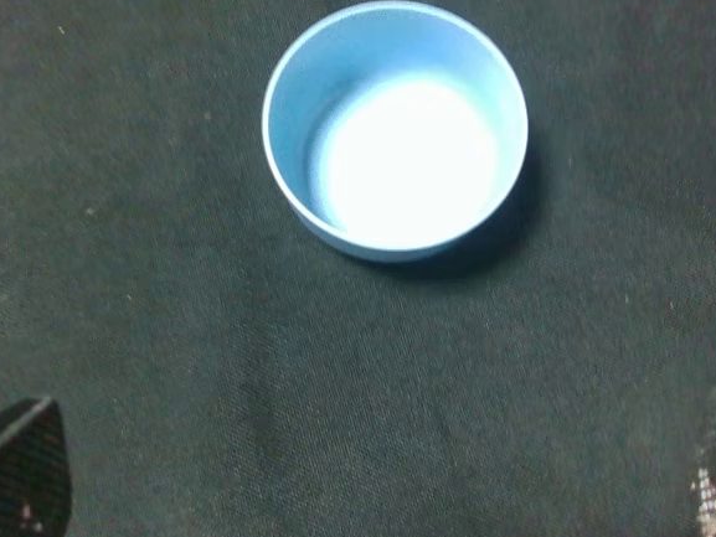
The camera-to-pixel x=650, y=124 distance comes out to 38 centimeters.
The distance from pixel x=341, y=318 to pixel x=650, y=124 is 18 centimeters.
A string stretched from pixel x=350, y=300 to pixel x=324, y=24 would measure 12 centimeters.
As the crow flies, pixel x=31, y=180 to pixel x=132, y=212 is 5 centimeters.
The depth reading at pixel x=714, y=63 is 39 centimeters.
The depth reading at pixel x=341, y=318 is 35 centimeters.
